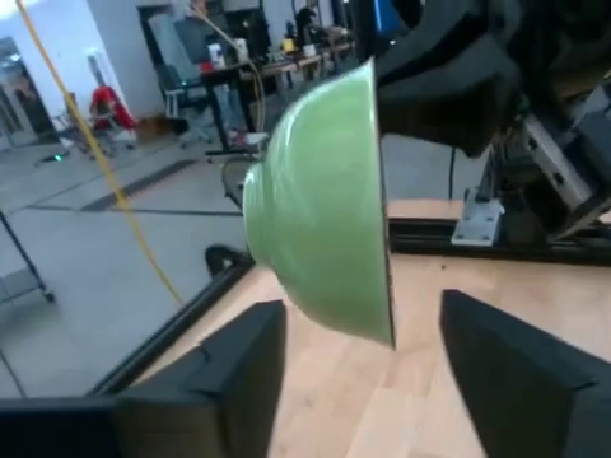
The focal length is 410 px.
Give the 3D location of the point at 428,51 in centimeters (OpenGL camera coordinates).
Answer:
(6.0, 8.6, -19.7)

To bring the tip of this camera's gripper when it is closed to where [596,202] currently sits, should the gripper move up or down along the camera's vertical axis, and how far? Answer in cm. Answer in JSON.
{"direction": "up", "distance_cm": 3.1}

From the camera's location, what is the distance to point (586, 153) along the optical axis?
175mm

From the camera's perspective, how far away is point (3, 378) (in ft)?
6.658

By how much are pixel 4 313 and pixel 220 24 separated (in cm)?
352.7

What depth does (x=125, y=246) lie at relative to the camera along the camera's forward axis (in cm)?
322.9

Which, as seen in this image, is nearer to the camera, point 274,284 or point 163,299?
point 274,284

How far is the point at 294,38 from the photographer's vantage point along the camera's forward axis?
4.874 m

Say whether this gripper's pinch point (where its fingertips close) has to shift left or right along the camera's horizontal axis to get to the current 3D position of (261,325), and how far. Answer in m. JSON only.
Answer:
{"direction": "left", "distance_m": 0.023}

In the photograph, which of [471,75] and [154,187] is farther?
[154,187]

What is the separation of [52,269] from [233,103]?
257.3cm

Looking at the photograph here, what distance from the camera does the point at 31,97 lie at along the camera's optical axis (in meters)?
4.844

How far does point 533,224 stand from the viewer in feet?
1.645

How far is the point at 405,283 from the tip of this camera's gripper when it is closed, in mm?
419

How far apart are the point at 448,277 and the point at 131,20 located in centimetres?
615.3

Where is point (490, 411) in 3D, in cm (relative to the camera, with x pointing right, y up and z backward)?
(3.6, -3.6, -7.9)

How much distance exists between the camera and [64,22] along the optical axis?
5132 millimetres

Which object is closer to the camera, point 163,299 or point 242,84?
point 163,299

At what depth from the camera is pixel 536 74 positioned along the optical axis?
0.187 meters

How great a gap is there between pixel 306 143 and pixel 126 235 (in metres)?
3.556

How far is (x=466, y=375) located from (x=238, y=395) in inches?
2.03

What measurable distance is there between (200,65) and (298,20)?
4.448ft

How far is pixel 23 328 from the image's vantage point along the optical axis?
7.908 feet

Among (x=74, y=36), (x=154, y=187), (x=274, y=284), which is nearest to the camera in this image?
(x=274, y=284)

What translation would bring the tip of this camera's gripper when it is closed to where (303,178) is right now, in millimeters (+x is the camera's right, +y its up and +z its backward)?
(-15, 37, -30)

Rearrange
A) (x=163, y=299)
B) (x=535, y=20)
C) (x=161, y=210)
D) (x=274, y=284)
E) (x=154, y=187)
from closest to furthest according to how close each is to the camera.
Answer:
1. (x=535, y=20)
2. (x=274, y=284)
3. (x=163, y=299)
4. (x=161, y=210)
5. (x=154, y=187)

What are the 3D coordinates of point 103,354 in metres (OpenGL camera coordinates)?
(-0.987, -0.615, -2.041)
